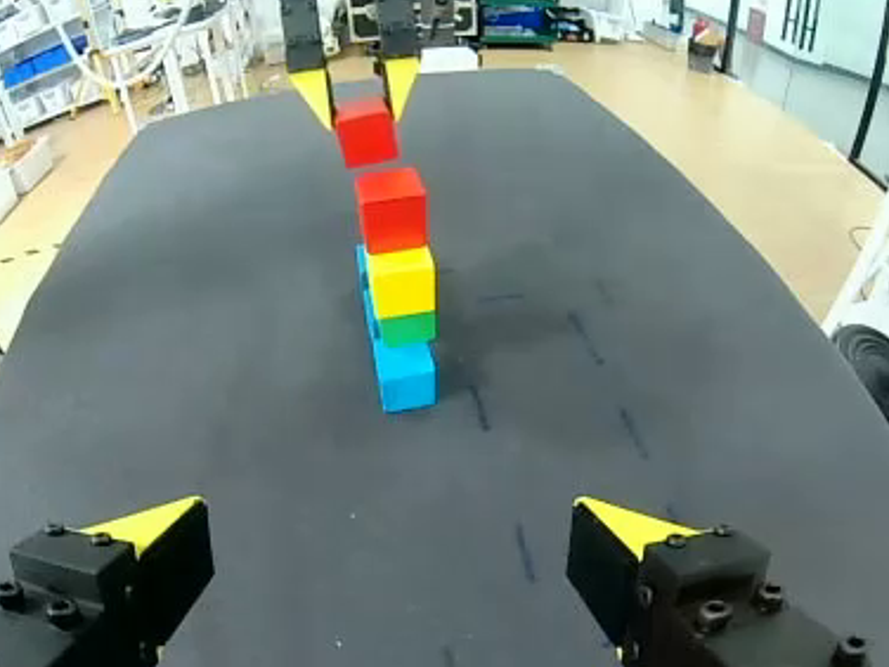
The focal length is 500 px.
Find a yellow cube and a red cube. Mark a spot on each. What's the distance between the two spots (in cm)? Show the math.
Yellow cube: pixel (400, 275), depth ≈ 23.4 cm
Red cube: pixel (388, 195), depth ≈ 22.1 cm
Offset in the image plane ≈ 3.6 cm
Depth offset = 23.4 - 22.1 = 1.3 cm
Straight-line distance = sqrt(offset in the image plane^2 + depth offset^2) = sqrt(3.6^2 + 1.3^2) = 3.8 cm
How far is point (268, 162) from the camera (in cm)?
51.8
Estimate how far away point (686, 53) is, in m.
3.569
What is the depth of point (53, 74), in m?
3.048
